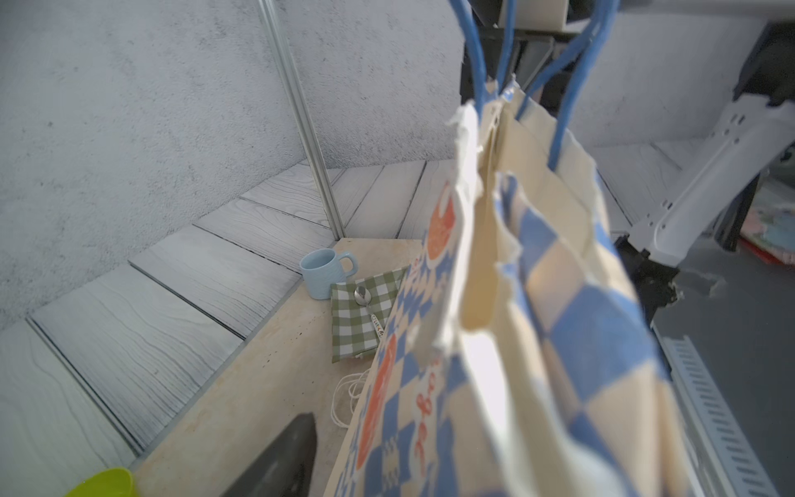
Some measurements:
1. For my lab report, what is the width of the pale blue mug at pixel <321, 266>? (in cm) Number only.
10.8
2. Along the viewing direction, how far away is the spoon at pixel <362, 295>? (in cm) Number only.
63.1
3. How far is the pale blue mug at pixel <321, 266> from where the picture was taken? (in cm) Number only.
63.4
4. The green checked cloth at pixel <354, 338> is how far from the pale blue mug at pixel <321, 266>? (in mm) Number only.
183
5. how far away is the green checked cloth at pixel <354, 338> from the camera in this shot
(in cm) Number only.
54.6
